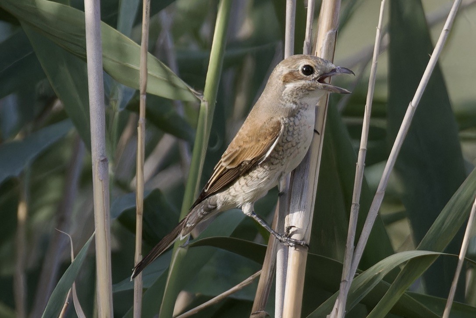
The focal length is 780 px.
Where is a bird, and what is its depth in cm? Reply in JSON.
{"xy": [262, 146], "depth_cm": 44.5}
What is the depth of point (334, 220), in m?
0.430
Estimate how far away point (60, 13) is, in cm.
40.8
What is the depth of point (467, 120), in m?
0.588
